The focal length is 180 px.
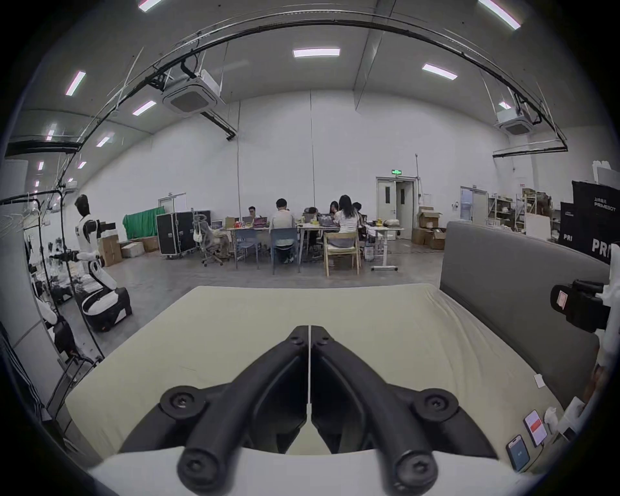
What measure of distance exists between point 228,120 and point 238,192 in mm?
2874

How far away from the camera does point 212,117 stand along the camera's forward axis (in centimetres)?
365.2

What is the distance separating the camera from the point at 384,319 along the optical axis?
2.914 ft

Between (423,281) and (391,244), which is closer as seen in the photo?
(423,281)

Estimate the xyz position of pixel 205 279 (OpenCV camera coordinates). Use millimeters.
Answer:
(-1844, 533, 2864)

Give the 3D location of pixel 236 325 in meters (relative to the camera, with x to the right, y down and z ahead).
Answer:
(-0.389, 0.410, 0.871)

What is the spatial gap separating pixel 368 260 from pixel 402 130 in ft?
16.647

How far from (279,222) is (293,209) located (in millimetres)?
2942

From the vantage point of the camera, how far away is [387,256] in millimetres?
4037

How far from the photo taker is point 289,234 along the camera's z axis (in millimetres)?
3007

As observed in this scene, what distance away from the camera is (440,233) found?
14.136 feet

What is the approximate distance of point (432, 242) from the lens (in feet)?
14.563

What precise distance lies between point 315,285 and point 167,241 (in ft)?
14.125

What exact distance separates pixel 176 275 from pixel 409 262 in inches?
188.47

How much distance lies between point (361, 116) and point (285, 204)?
476.8cm

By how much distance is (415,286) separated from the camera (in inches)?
49.12

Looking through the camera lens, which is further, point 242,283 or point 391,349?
point 242,283

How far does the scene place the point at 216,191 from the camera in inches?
226.67

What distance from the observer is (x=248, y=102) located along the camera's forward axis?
5.042 metres

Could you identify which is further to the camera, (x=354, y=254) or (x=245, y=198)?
(x=245, y=198)

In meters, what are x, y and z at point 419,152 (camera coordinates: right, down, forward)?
(3.919, -3.463, 5.229)

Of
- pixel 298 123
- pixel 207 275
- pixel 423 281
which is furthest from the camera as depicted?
pixel 298 123

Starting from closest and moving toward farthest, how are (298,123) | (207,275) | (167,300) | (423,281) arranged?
(167,300) < (423,281) < (207,275) < (298,123)
